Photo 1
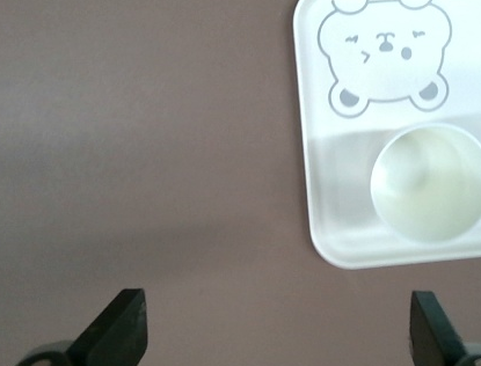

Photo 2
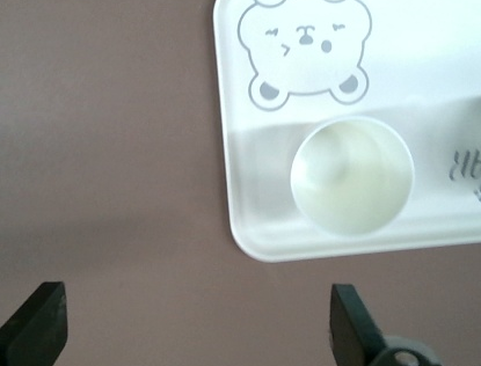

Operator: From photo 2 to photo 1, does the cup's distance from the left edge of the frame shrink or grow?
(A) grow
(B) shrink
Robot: A
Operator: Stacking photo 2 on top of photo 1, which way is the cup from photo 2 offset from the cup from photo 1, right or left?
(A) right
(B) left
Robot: B
